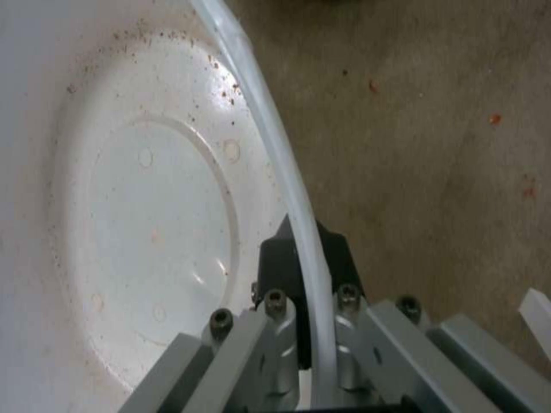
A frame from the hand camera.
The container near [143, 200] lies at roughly 0.187 m from the camera.
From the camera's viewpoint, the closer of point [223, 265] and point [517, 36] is point [223, 265].
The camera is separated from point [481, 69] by 0.580 m.
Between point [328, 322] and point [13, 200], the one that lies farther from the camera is point [13, 200].
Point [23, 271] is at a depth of 0.186 m.
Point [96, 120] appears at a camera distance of 0.185 m.
